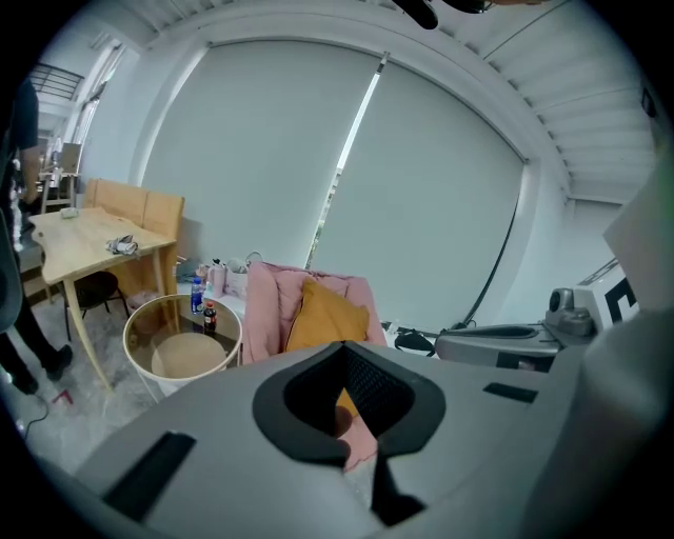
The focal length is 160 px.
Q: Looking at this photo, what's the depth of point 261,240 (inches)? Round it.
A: 41 inches
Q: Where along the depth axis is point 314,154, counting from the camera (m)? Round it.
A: 0.90 meters
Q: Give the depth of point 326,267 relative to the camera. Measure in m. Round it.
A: 1.09 meters
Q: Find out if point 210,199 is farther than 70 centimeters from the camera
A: yep
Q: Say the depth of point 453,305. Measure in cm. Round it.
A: 130 centimeters
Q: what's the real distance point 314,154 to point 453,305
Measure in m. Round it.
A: 1.71 meters
